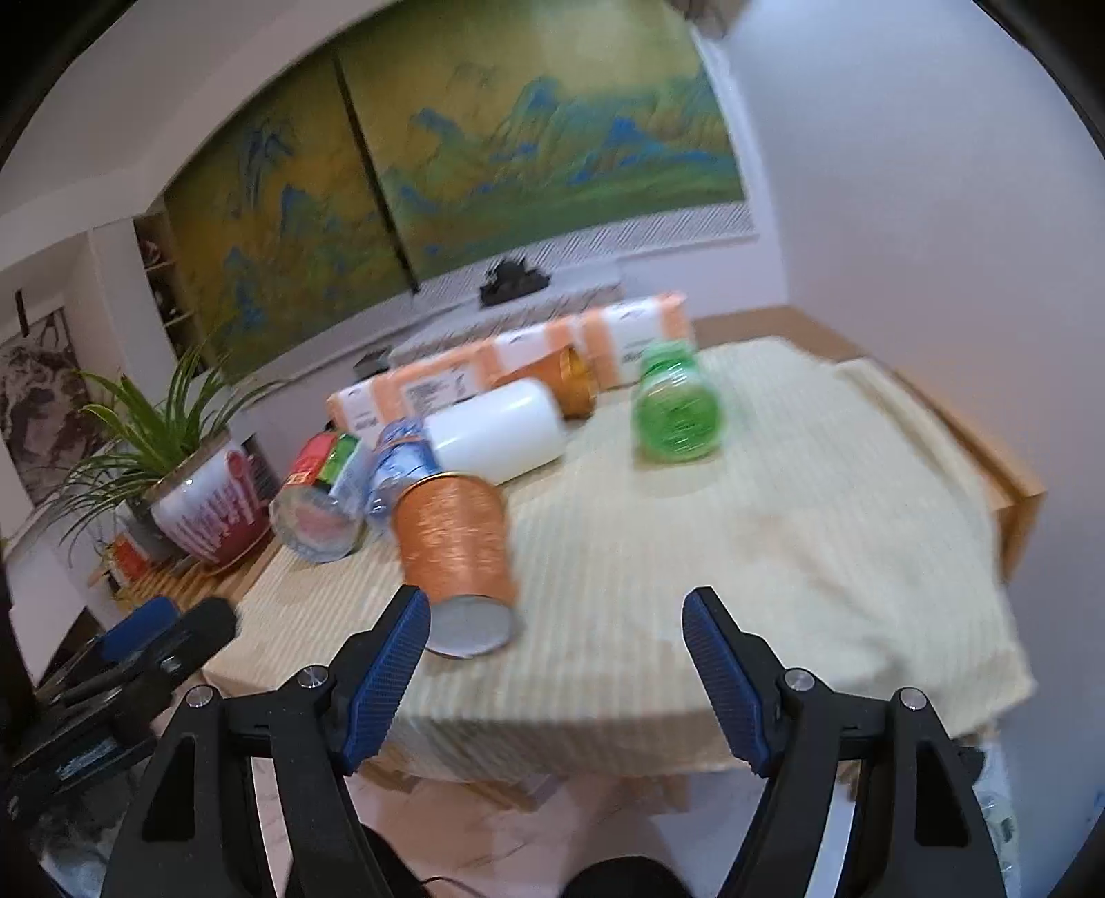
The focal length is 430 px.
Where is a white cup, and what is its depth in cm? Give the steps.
Location: (508, 432)
Opposite edges: (438, 459), (558, 411)
Size in pixels = √((558 − 438)² + (459 − 411)²) = 129 px
True size ≈ 9.8 cm
Distance from the camera = focal length × true size / size in pixels = 430 × 9.8 / 129 = 32.7 cm
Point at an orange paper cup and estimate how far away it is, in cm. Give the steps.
Location: (447, 519)
Opposite edges: (439, 473), (480, 654)
Size in pixels = √((480 − 439)² + (654 − 473)²) = 186 px
True size ≈ 10.2 cm
Distance from the camera = focal length × true size / size in pixels = 430 × 10.2 / 186 = 23.6 cm
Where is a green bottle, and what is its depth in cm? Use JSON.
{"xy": [677, 409], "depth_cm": 28.3}
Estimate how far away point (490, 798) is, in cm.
64.5
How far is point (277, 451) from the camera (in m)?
2.28
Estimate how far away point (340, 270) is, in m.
1.65
